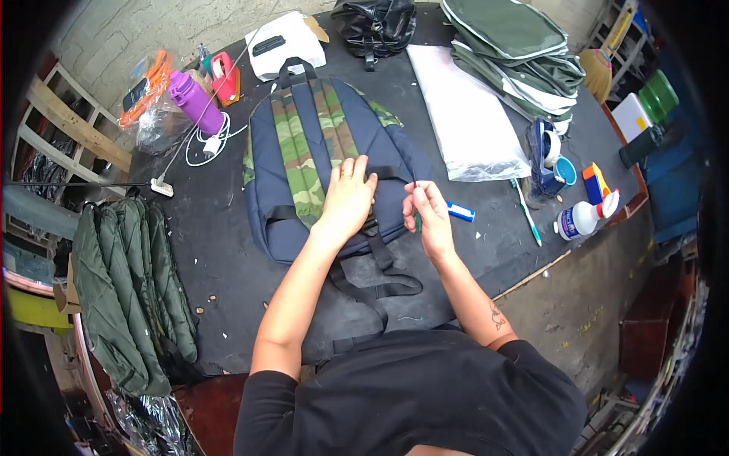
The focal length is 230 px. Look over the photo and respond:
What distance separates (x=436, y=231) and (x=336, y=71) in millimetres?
568

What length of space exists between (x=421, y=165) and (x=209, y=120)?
58.3 cm

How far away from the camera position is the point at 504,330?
0.306m

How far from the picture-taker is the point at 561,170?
42.8 cm

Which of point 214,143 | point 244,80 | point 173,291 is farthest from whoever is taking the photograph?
point 244,80

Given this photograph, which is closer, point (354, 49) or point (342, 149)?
point (342, 149)

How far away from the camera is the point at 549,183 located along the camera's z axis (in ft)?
1.202

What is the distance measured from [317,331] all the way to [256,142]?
0.412 metres

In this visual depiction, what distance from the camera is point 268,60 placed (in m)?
0.537

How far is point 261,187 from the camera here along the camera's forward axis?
1.407 ft

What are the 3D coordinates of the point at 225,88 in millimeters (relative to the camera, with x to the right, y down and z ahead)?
(-409, -421, 535)

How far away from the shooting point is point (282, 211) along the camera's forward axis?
1.331 feet

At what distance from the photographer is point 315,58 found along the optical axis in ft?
1.804

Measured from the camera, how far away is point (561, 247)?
16.82 inches

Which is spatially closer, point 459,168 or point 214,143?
point 459,168

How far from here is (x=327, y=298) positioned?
17.06 inches

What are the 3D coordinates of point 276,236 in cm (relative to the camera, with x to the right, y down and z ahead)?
(-14.9, 1.7, 40.1)

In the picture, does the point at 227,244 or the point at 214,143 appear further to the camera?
the point at 214,143

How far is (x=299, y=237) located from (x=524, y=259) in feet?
1.569

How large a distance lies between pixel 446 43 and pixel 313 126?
25.51 inches

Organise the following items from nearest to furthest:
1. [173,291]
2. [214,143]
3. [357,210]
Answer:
1. [357,210]
2. [173,291]
3. [214,143]

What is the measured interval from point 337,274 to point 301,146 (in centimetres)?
25.3

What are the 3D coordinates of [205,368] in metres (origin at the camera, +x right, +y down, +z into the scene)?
(-0.371, 0.340, 0.392)
